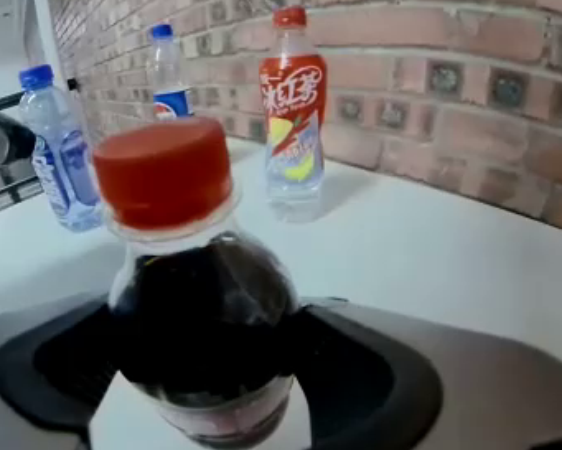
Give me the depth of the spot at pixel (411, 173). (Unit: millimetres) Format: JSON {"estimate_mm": 368}
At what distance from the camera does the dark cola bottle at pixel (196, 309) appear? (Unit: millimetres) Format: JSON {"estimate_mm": 78}
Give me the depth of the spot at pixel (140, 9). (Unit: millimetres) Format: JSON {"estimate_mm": 469}
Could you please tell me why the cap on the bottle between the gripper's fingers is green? The cap on that bottle is actually red, not green.
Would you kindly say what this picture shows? It shows a gripper at a drink bottle, with several other bottles standing on a white surface beside a brick wall.
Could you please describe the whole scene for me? A gripper with dark fingers is around a bottle of dark liquid with a red cap, above a white surface. Three more bottles stand behind it, two with blue caps and one with a red cap and a red label. A reddish brick wall runs along the back.
